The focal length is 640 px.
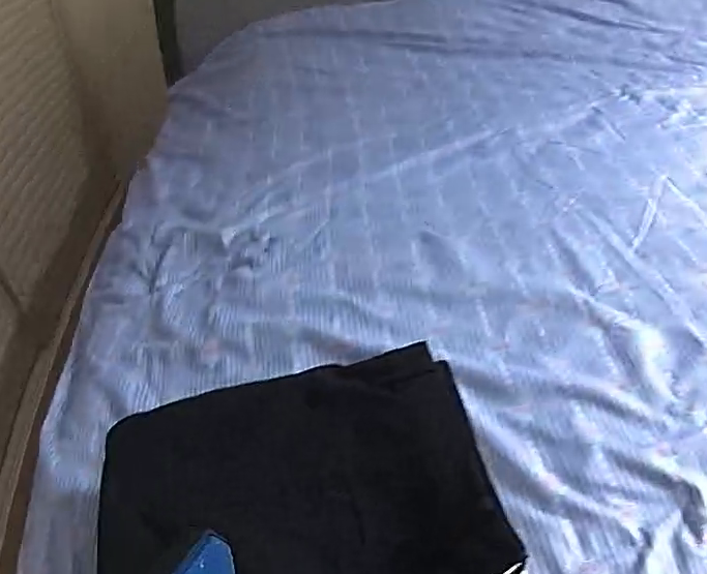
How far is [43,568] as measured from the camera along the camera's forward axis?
0.530 m

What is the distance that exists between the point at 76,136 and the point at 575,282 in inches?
75.24

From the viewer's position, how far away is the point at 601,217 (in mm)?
743

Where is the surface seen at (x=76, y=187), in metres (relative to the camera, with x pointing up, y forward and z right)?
(0.343, 1.994, -0.948)

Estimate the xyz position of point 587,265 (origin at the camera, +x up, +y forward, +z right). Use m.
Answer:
(0.027, 0.676, 0.259)

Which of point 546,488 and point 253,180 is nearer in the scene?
point 546,488

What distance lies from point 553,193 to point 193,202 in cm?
56.9

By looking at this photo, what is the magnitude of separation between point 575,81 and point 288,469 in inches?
36.54

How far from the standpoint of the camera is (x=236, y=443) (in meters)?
0.491

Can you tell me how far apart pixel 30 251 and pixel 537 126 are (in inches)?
55.54

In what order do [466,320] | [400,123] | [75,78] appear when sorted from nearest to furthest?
[466,320]
[400,123]
[75,78]

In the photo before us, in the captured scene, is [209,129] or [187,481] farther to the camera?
[209,129]

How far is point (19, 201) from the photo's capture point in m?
1.636

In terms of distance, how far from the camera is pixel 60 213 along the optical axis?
1870mm

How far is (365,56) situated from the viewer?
51.99 inches

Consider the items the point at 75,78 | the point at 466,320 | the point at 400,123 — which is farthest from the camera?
the point at 75,78

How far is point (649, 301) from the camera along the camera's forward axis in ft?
2.008

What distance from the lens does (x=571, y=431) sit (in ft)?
1.672

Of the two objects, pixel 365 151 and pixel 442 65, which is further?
pixel 442 65

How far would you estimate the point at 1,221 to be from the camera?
153.5 cm

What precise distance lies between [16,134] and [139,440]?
4.901 ft

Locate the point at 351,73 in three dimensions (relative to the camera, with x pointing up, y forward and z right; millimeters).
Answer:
(442, 1279, -18)

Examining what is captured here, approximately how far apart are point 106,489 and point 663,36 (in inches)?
53.20
